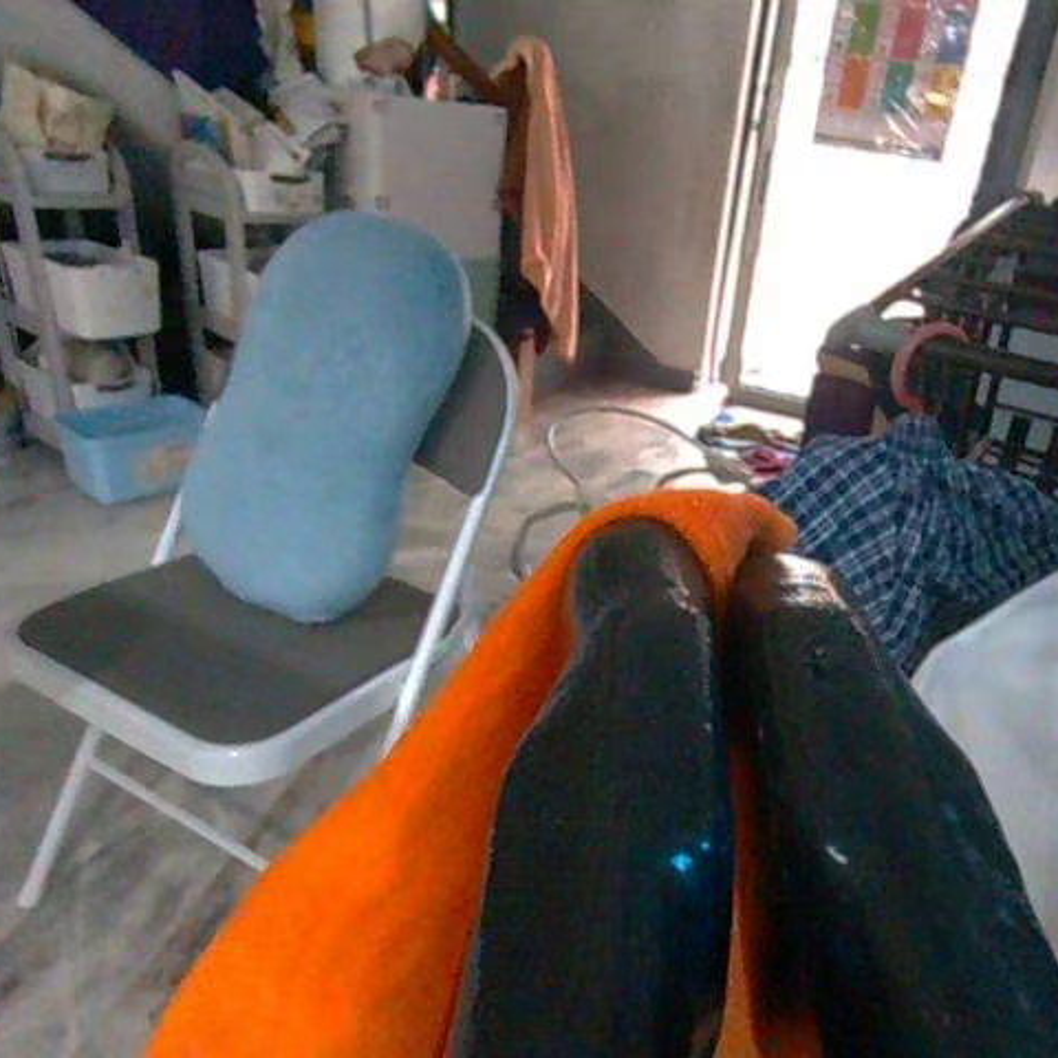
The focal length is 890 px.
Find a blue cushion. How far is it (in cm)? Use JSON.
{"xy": [347, 358], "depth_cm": 98.1}
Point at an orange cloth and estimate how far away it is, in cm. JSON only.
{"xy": [338, 959], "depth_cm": 8.7}
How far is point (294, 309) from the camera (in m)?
1.001
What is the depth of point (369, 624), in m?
1.011
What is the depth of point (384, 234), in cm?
99.2
